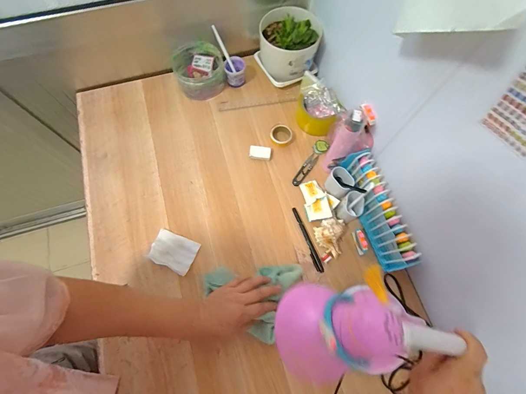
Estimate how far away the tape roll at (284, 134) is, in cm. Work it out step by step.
Endpoints: (269, 134), (293, 134)
Real size ≈ 5.4 cm
Size in pixels = 293 - 269 = 24 px
Focal length ≈ 260 px
Distance from the camera = focal length * real size / size in pixels = 260 * 5.4 / 24 = 58.5 cm
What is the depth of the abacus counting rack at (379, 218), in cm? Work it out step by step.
Endpoints: (349, 154), (404, 268)
Real size ≈ 25.3 cm
Size in pixels = sqrt((404 - 349)^2 + (268 - 154)^2) = 127 px
Distance from the camera = focal length * real size / size in pixels = 260 * 25.3 / 127 = 51.8 cm
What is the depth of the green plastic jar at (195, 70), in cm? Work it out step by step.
Endpoints: (198, 40), (198, 100)
Real size ≈ 14.6 cm
Size in pixels = 100 - 40 = 60 px
Distance from the camera = focal length * real size / size in pixels = 260 * 14.6 / 60 = 63.3 cm
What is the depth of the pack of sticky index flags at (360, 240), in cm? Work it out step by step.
Endpoints: (356, 229), (365, 254)
Real size ≈ 5.2 cm
Size in pixels = sqrt((365 - 356)^2 + (254 - 229)^2) = 27 px
Distance from the camera = focal length * real size / size in pixels = 260 * 5.2 / 27 = 50.1 cm
